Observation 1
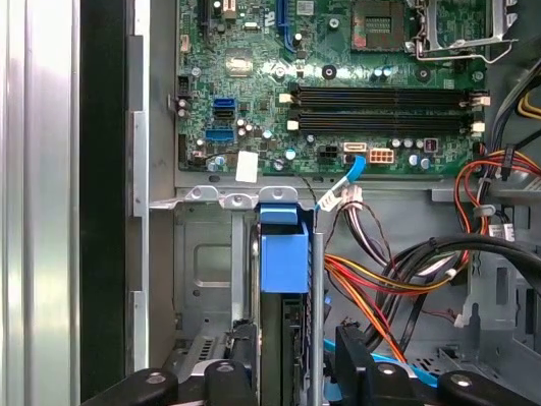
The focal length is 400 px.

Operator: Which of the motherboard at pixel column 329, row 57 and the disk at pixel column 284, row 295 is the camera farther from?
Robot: the motherboard
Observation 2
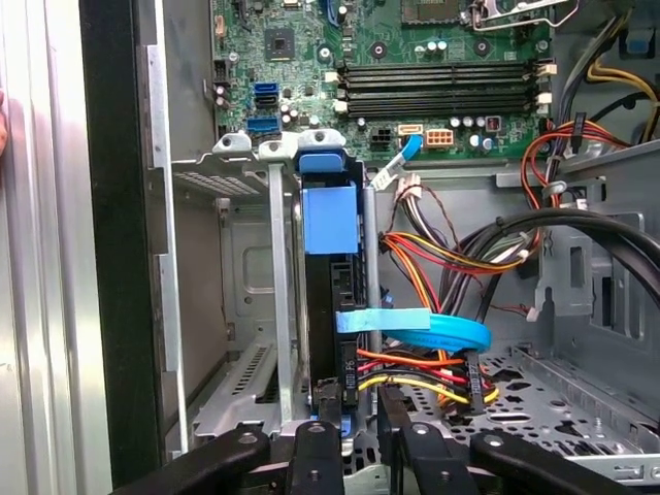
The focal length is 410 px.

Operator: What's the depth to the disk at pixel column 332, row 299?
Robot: 16.7 cm
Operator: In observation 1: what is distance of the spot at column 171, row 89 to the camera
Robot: 30.8 cm
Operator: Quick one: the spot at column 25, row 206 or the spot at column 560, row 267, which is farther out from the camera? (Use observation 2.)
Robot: the spot at column 25, row 206
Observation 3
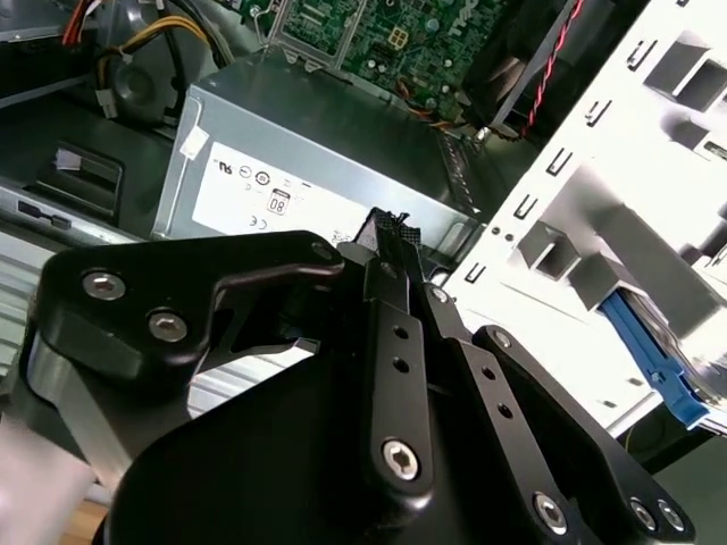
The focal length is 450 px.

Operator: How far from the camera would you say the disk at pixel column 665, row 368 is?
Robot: 29.5 cm
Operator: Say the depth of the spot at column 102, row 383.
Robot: 6.8 cm
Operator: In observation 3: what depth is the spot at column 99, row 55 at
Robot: 30.4 cm
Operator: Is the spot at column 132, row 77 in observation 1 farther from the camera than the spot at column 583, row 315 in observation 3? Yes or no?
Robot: no
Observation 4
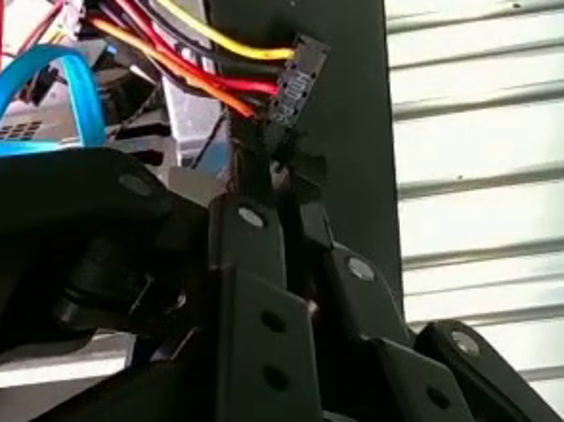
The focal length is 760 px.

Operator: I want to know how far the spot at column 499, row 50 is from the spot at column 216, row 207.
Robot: 25.7 cm
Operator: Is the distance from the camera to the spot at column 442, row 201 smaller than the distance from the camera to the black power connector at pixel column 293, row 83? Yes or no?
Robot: no
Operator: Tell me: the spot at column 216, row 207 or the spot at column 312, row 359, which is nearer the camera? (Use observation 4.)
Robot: the spot at column 312, row 359
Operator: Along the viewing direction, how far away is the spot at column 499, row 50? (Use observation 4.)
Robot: 34.5 cm
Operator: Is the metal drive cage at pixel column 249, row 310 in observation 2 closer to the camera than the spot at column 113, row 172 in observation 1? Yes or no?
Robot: no
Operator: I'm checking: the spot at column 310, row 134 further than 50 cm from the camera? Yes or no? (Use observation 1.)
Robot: no
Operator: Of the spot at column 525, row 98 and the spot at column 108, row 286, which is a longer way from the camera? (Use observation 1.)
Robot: the spot at column 525, row 98
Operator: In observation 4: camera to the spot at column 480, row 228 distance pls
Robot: 38.3 cm
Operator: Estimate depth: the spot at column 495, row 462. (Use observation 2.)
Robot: 10.1 cm
